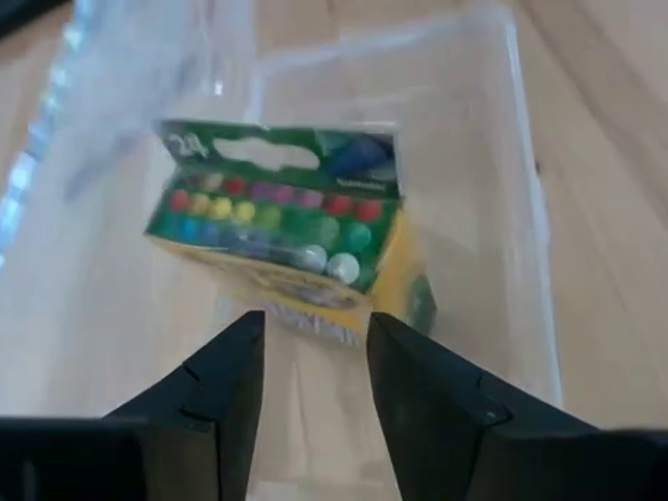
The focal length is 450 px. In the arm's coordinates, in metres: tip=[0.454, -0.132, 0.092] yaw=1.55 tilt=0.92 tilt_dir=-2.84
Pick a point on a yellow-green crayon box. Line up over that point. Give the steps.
Yellow-green crayon box: at (290, 258)
Where the gripper would land: (388, 403)
Error right in the image ~ -0.003 m
Error up in the image ~ 0.016 m
Image right, in the arm's axes = (cos(yaw), sin(yaw)) = (cos(1.55), sin(1.55)) = (0.021, 1.000)
Image up, in the arm's axes = (-sin(yaw), cos(yaw)) = (-1.000, 0.021)
Move = error right * image right + error up * image up = -0.003 * (0.021, 1.000) + 0.016 * (-1.000, 0.021) = (-0.016, -0.003) m
Target = tip + move = (0.454, -0.132) + (-0.016, -0.003) = (0.438, -0.135) m
Distance to move = sqrt((-0.016)**2 + (-0.003)**2) = 0.016 m
Lined up before moving (within 0.02 m)? 0.016 < 0.02, so yes
